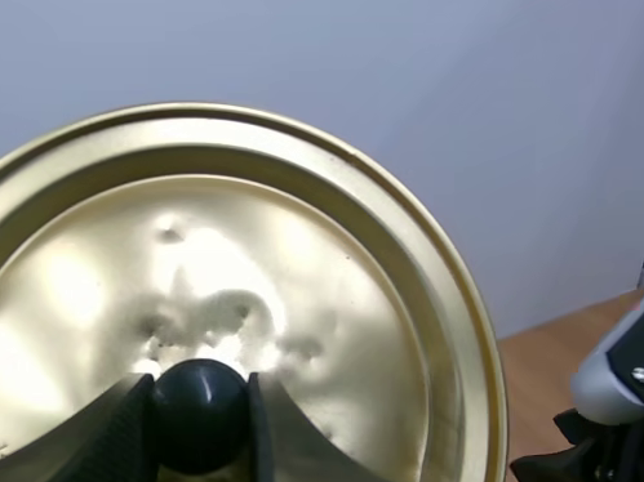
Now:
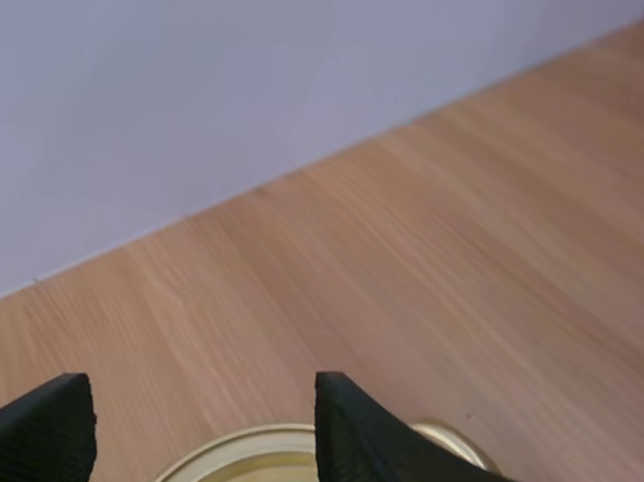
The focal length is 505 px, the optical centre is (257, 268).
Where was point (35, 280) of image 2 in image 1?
hidden
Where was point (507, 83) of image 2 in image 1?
[519, 336]
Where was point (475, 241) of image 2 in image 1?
hidden
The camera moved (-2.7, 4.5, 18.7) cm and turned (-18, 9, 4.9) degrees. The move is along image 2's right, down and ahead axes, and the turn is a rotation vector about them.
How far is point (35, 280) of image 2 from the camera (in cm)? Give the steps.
Match in image 1: hidden, so can't triangulate
Depth ≈ 42.0 cm
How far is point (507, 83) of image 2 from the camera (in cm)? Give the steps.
Match in image 1: (519, 336)
Lens distortion: small
With the camera's turn undone = (519, 336) rotated by (18, -9, -4.9) degrees = (425, 158)
Disparity in x = 425 - 507 = -82 px
Pixels from centre = 425 - 257 = 168 px
Depth = (focal length · move right - pixels from centre · move ahead) / disparity = (505 · (-2.7) - 168 · 18.7) / (-82) = (-1363.5 - 3141.6) / (-82) = -4505.1 / (-82) = 54.9 cm
